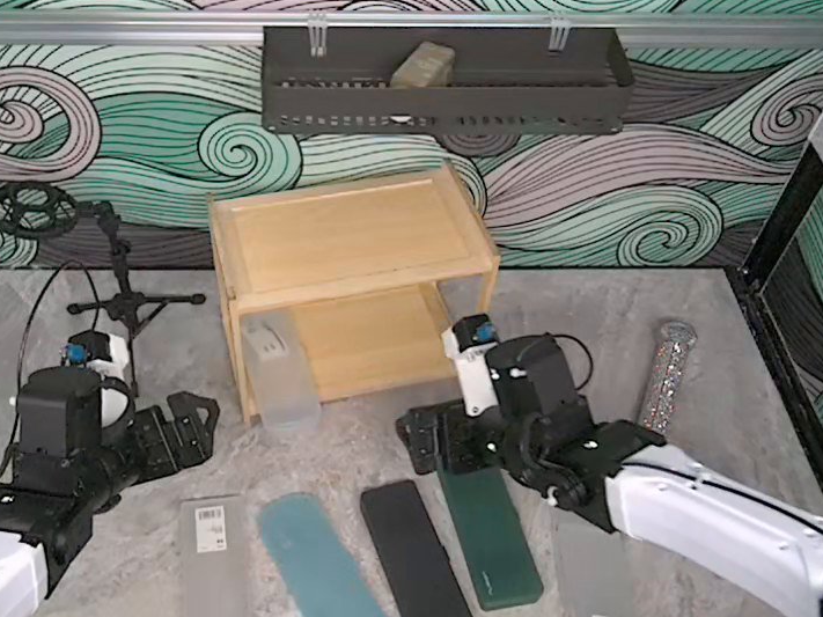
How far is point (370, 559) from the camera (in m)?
0.946
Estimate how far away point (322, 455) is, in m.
1.034
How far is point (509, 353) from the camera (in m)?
0.711
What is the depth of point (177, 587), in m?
0.934
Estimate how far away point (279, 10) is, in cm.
98.1
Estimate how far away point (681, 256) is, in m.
1.264
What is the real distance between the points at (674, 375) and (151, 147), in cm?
74.3
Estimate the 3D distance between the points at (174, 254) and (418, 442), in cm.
58.1
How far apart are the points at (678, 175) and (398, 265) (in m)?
0.484
